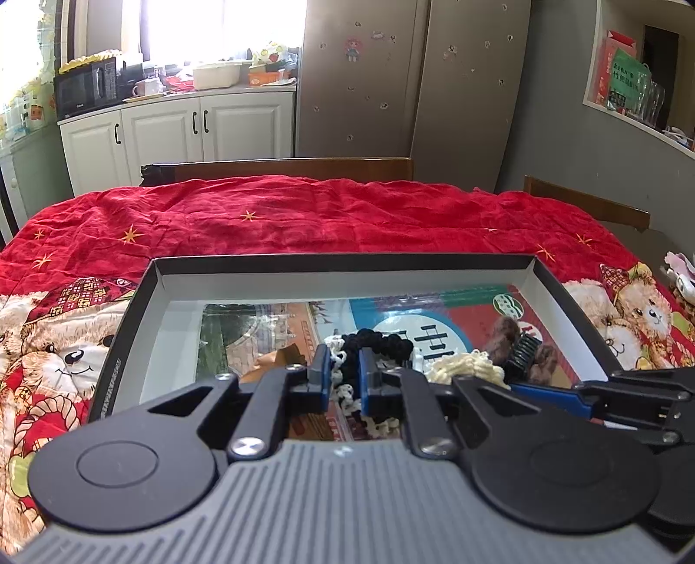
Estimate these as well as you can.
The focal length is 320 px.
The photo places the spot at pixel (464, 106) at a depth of 111 cm.
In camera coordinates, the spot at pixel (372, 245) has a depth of 31 cm.
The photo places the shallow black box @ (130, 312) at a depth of 17 cm.
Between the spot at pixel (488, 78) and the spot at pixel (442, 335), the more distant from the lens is the spot at pixel (488, 78).
